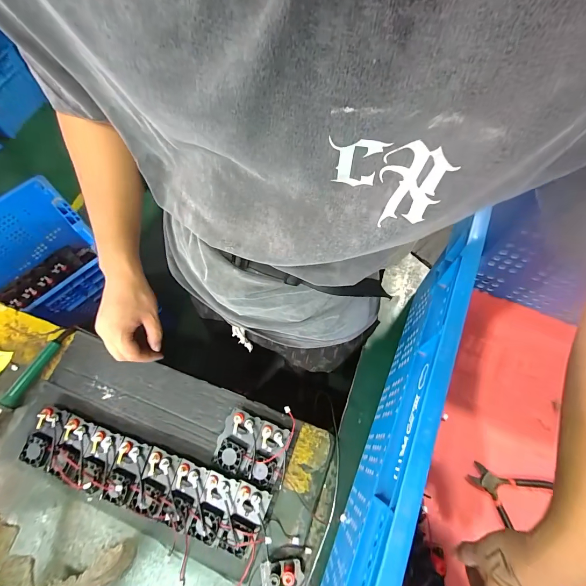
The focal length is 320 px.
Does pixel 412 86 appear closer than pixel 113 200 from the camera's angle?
Yes

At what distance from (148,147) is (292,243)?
0.198 m

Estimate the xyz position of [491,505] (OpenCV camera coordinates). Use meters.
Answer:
(0.281, 0.301, 0.453)

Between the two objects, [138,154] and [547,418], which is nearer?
[138,154]

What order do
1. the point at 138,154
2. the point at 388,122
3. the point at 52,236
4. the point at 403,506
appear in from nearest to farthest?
the point at 388,122, the point at 403,506, the point at 138,154, the point at 52,236

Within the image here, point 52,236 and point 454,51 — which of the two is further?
point 52,236

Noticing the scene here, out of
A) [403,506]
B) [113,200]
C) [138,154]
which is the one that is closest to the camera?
[403,506]

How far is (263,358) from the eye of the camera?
4.008 ft

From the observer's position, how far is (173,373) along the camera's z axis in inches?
22.21

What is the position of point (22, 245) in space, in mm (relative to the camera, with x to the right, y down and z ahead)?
(-884, -156, 1048)

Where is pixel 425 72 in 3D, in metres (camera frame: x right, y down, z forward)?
(0.062, -0.103, 0.150)

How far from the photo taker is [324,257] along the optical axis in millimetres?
279

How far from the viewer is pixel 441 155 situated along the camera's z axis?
0.180m

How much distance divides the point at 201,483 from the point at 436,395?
0.390 meters

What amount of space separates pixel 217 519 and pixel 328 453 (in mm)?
185

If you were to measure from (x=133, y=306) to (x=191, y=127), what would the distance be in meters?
0.282

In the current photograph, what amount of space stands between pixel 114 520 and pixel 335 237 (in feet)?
1.724

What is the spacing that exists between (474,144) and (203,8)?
0.493ft

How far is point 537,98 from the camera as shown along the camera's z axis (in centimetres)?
13.6

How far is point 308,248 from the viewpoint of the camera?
0.287m

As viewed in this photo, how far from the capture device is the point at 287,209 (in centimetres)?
29.2

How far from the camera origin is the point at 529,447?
1.528ft

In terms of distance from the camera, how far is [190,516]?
0.464 metres
